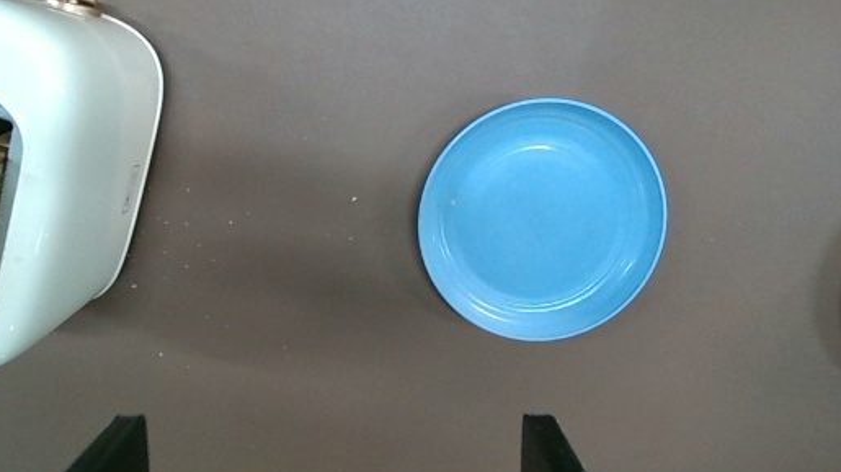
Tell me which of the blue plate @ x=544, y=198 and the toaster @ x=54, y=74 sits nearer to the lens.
The toaster is closer.
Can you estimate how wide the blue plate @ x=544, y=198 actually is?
About 0.200 m.
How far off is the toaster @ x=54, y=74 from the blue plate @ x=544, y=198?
About 0.367 m, straight-line.
